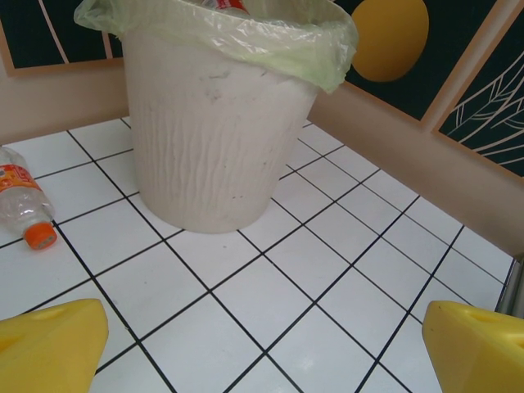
### Is the bin located at (223,89) on the gripper's line, within 2.2 cm? Return a boolean.
false

### How far would my fingertips travel in a straight line to get to the bottle located at (26,209) (cm)?
40.8

